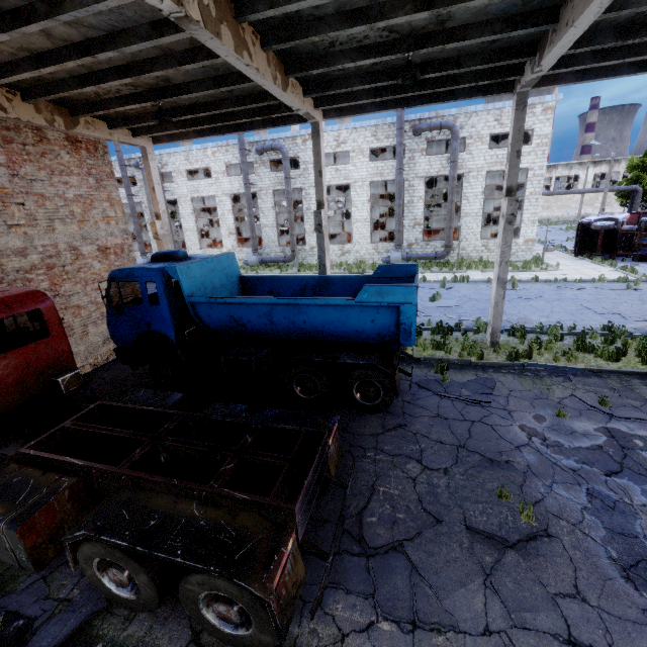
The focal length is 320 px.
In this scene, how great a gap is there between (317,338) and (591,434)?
6.39m

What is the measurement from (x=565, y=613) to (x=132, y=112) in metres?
15.2

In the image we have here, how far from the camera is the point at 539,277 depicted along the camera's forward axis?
20.5 metres

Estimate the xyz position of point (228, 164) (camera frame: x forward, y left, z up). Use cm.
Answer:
(3028, 885, 1490)

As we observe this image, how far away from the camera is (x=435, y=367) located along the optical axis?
962cm

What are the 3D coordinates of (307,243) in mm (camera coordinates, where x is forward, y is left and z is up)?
(30719, 1488, 7632)

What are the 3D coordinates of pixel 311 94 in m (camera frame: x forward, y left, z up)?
(8.93, 0.32, 6.32)

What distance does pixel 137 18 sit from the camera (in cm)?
606

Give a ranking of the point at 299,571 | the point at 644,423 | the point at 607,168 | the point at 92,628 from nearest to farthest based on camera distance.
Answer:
the point at 299,571
the point at 92,628
the point at 644,423
the point at 607,168

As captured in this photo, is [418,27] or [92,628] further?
[418,27]

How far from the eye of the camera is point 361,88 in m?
8.69

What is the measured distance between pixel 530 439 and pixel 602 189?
4886 cm

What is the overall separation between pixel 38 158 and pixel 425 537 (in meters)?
13.8

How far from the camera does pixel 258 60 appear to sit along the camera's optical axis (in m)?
6.59

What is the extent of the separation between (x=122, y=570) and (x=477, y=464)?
5.96 m

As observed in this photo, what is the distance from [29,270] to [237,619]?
10.9 metres

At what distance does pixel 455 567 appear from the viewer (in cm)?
453

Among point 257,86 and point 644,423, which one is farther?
point 257,86

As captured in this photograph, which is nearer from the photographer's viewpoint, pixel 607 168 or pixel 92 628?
pixel 92 628

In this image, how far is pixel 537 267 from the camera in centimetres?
2328

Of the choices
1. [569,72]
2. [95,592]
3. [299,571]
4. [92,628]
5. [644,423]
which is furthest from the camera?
[569,72]

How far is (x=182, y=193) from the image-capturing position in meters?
32.6

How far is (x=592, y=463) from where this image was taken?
6152 mm
